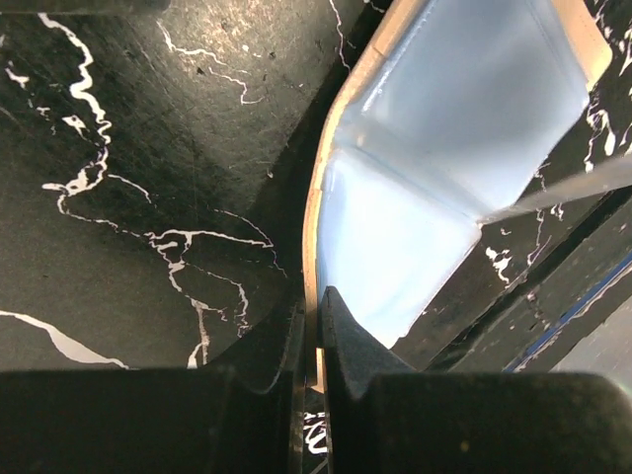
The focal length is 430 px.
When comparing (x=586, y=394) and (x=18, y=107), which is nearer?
(x=586, y=394)

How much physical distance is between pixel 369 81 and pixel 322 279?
0.207 feet

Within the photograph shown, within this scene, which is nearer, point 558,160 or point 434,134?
point 434,134

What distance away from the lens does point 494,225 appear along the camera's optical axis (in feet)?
0.662

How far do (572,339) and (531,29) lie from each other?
272 mm

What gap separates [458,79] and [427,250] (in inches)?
2.70

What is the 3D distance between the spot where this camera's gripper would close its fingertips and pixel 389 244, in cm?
3.7

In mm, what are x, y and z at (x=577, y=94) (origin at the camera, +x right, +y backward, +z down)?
(106, -171, -58)

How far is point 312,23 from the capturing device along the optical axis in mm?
115

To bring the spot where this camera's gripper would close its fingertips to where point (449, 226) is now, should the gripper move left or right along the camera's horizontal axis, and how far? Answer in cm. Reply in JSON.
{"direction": "right", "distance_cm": 5.7}

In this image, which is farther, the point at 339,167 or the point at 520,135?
the point at 520,135

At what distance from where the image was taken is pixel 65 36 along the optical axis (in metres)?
0.093

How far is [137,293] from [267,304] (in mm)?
48

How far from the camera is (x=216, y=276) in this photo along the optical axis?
0.476 feet

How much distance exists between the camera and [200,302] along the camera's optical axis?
148 millimetres

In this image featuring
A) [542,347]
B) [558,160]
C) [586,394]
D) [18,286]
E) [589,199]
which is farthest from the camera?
[542,347]

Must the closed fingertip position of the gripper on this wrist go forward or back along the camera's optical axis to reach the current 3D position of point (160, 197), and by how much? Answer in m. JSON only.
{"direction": "back", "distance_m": 0.028}

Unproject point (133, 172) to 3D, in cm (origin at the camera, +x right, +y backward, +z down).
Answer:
(-4.9, -11.5, -1.7)

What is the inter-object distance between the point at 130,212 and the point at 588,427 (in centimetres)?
11.6

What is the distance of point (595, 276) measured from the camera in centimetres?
29.0

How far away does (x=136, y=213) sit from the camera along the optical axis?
0.397 feet

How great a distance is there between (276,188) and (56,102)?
0.063 m

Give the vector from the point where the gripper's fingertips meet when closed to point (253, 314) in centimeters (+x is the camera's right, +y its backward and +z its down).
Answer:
(-2.2, -1.3, 1.0)

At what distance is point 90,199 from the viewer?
0.371 ft

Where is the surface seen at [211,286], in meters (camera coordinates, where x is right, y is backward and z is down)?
(-0.036, -0.146, 0.017)

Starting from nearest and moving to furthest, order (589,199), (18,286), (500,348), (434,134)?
(18,286) < (434,134) < (589,199) < (500,348)

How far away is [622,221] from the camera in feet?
0.875
